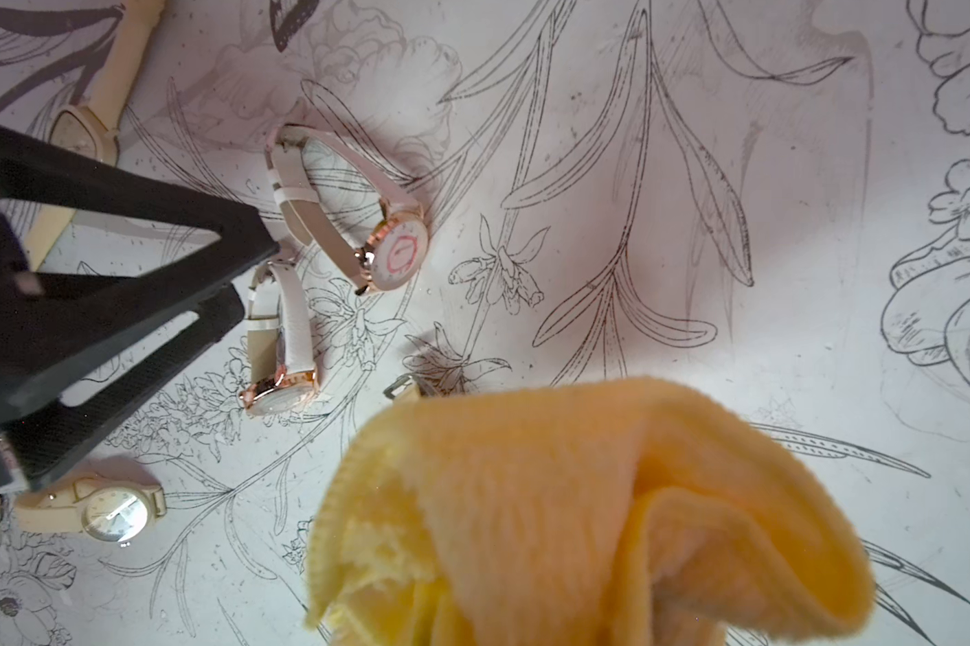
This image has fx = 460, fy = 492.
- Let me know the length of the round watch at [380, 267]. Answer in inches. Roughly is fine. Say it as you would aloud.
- Three inches
